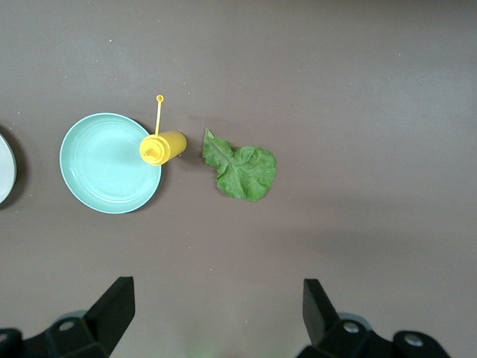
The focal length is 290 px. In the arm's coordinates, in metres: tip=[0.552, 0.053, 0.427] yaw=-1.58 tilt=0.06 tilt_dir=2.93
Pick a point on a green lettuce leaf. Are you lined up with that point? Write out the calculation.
Green lettuce leaf: at (247, 169)
Going straight down, the gripper lands at: (235, 174)
Offset right in the image ≈ 0.025 m
Offset up in the image ≈ 0.008 m
Image right, in the arm's axes = (cos(yaw), sin(yaw)) = (cos(-1.58), sin(-1.58)) = (-0.009, -1.000)
Image up, in the arm's axes = (-sin(yaw), cos(yaw)) = (1.000, -0.009)
Move = offset right × image right + offset up × image up = 0.025 × (-0.009, -1.000) + 0.008 × (1.000, -0.009) = (0.008, -0.025) m
New position = tip + move = (0.552, 0.053) + (0.008, -0.025) = (0.560, 0.028) m
Length of the move = √(0.008² + (-0.025)²) = 0.026 m
Lined up (within 0.02 m)? 0.026 ≥ 0.02, so no
